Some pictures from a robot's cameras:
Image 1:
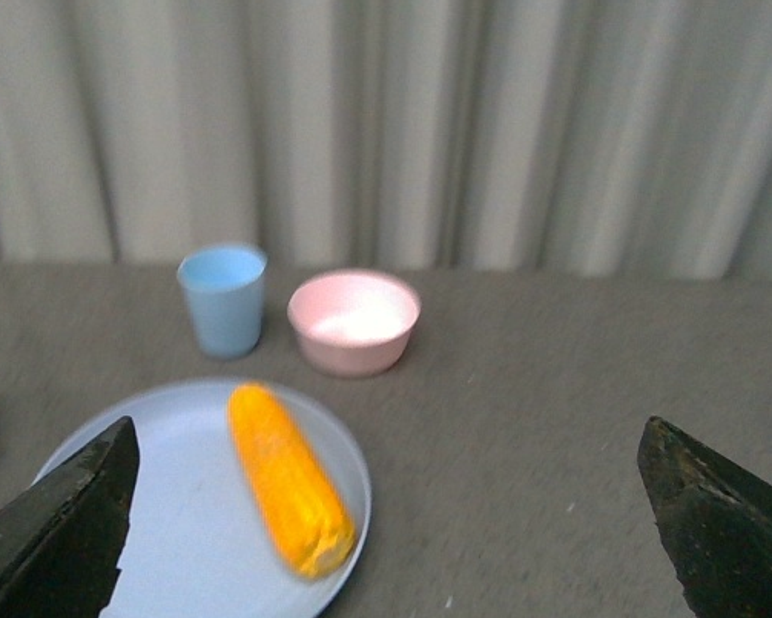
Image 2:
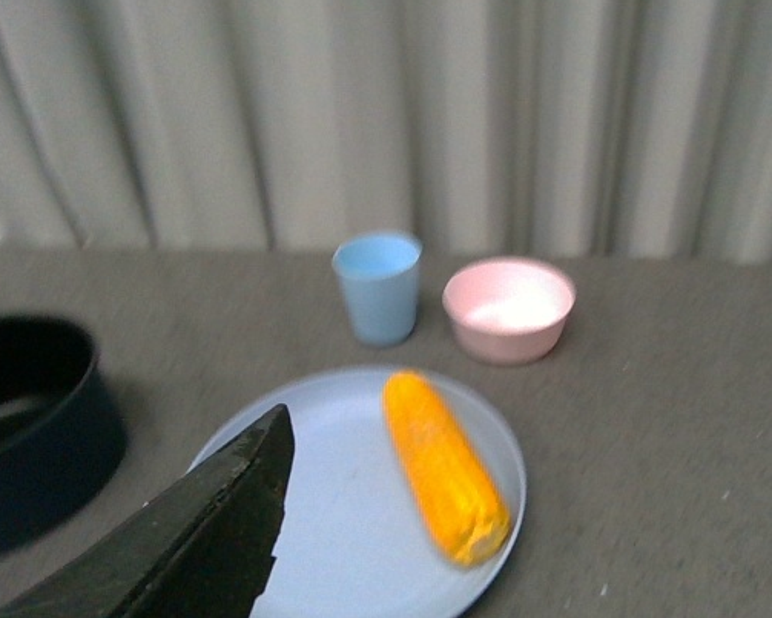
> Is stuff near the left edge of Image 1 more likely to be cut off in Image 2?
No
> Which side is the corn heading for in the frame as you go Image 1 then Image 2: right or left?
Right
